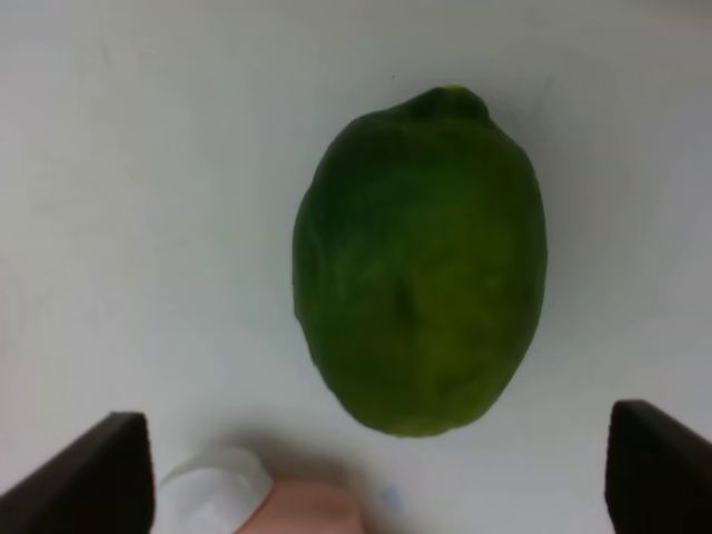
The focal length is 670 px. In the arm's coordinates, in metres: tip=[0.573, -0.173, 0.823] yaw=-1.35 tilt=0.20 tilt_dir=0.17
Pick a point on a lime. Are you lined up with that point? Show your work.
Lime: pixel (423, 260)
Where the gripper would land: (372, 361)
Error right in the image ≈ 0.012 m
Error up in the image ≈ 0.026 m
Image right, in the arm's axes = (cos(yaw), sin(yaw)) = (cos(-1.35), sin(-1.35)) = (0.219, -0.976)
Image up, in the arm's axes = (-sin(yaw), cos(yaw)) = (0.976, 0.219)
Move = error right × image right + error up × image up = 0.012 × (0.219, -0.976) + 0.026 × (0.976, 0.219) = (0.028, -0.006) m
Goal = tip + move = (0.573, -0.173) + (0.028, -0.006) = (0.601, -0.179) m
Length of the move = √(0.028² + (-0.006)²) = 0.029 m
Lined up (within 0.02 m)? 0.029 ≥ 0.02, so no
